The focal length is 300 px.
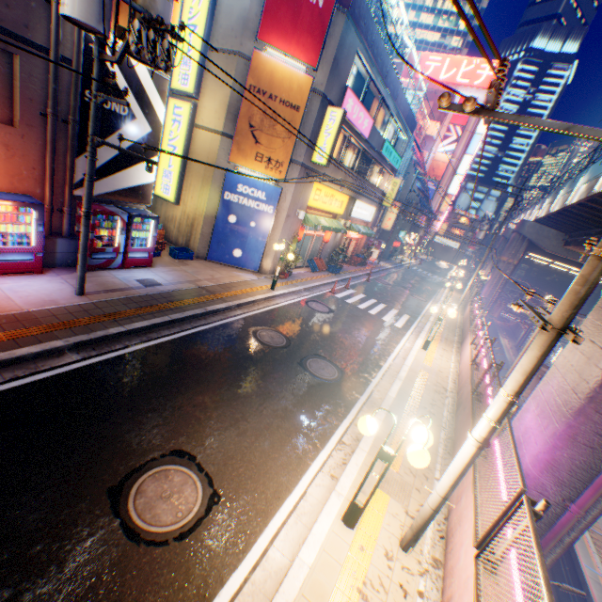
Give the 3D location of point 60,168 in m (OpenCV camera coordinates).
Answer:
(-7.12, -3.92, 8.92)

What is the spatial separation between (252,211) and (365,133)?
367 inches

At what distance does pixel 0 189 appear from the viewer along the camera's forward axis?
803 centimetres

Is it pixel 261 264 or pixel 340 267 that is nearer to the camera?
pixel 261 264

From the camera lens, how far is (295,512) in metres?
5.06

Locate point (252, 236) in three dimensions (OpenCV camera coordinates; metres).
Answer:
(-2.41, -3.21, 14.99)

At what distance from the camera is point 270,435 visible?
6.40m

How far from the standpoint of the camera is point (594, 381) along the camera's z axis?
6.56 m

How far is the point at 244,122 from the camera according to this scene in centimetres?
1294

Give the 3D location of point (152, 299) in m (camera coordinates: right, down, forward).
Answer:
(-4.78, -0.05, 9.70)

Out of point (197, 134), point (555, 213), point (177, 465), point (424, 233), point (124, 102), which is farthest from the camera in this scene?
point (424, 233)

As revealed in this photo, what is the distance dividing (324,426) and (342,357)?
12.4 feet

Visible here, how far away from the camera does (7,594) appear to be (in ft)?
10.6

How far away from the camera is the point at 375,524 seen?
201 inches

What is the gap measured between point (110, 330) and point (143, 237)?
4967 mm

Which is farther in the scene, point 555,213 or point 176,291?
point 555,213

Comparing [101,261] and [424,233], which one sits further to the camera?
[424,233]

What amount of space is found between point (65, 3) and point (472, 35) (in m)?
7.02

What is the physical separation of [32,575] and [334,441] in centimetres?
513

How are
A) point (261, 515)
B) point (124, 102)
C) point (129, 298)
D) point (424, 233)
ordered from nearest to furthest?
1. point (261, 515)
2. point (124, 102)
3. point (129, 298)
4. point (424, 233)

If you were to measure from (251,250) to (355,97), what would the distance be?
31.2ft

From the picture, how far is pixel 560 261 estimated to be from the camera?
3162cm

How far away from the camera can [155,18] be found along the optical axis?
5355 millimetres
